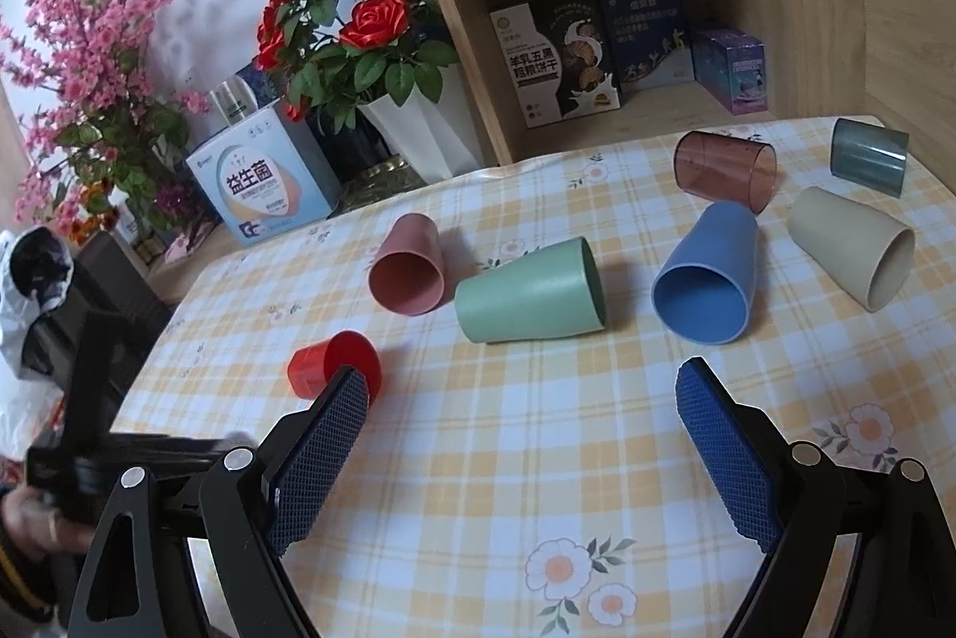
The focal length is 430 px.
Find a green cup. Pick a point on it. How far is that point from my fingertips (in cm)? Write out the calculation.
Where the fingertips would meet: at (520, 376), depth ≈ 12.9 cm
Green cup: at (549, 293), depth ≈ 28.9 cm
Ahead = object depth - fingertip depth = 28.9 - 12.9 = 16.0 cm
Right of the fingertips ≈ 2.1 cm
Down from the fingertips ≈ -1.3 cm
Straight-line distance = √(ahead² + right² + down²) = √(16.0² + 2.1² + (-1.3)²) = 16.2 cm
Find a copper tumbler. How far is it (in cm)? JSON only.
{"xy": [713, 167], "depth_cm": 36.5}
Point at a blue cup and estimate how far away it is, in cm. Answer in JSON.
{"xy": [702, 293], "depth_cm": 29.5}
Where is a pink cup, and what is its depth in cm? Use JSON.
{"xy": [408, 284], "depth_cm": 41.5}
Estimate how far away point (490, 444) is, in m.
0.271
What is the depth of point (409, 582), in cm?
20.3
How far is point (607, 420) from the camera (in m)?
0.261
